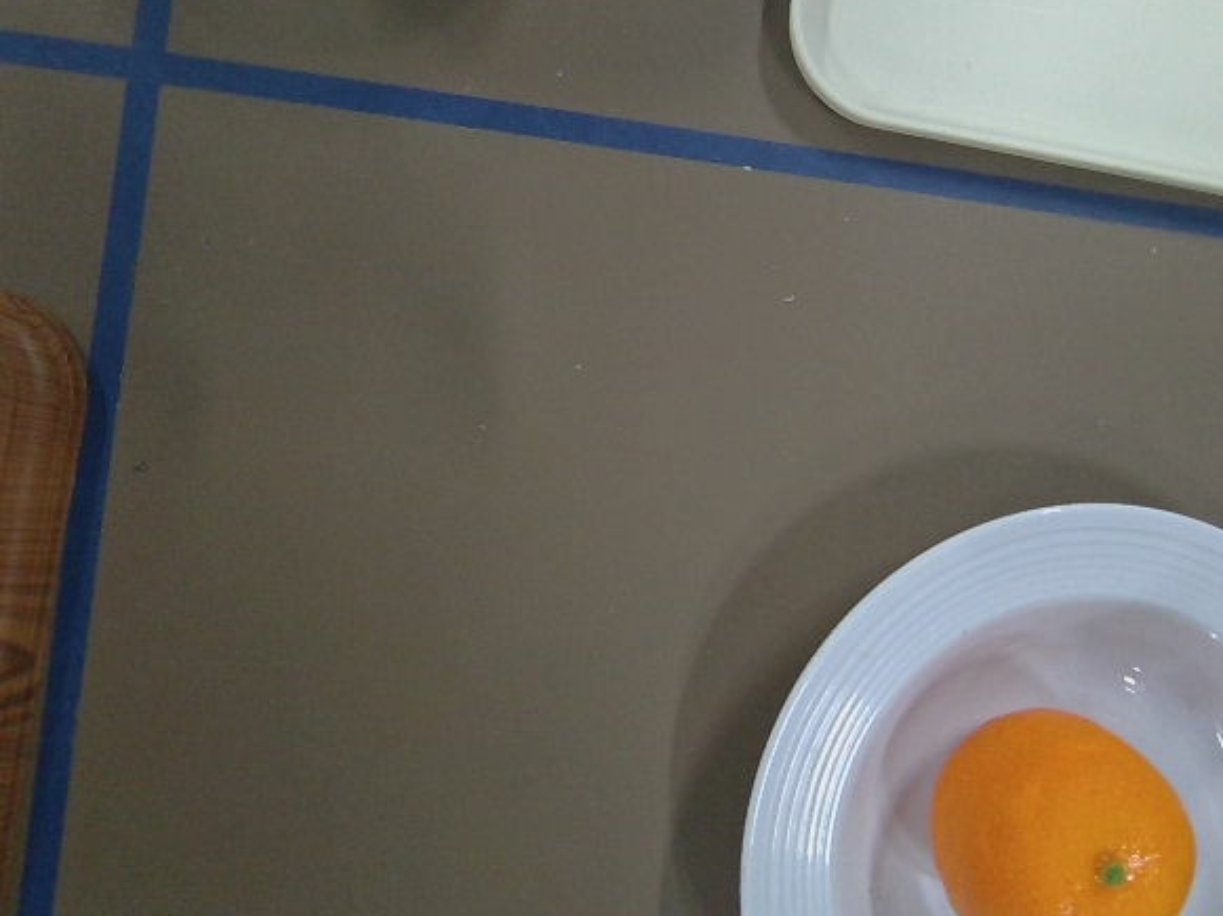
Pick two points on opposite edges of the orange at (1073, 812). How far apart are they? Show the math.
Real size ≈ 7.1 cm
Endpoints: (933, 812), (1184, 812)
Size in the image = 1184 - 933 = 251 px
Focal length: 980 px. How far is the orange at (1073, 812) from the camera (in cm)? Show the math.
Distance from the camera = focal length · real size / size in the image = 980 · 7.1 / 251 = 27.7 cm
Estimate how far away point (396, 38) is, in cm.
31.3
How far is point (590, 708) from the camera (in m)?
0.314
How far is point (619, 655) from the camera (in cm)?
31.5
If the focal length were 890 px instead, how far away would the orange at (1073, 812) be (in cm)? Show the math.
Distance from the camera = focal length · real size / size in the image = 890 · 7.1 / 251 = 25.2 cm
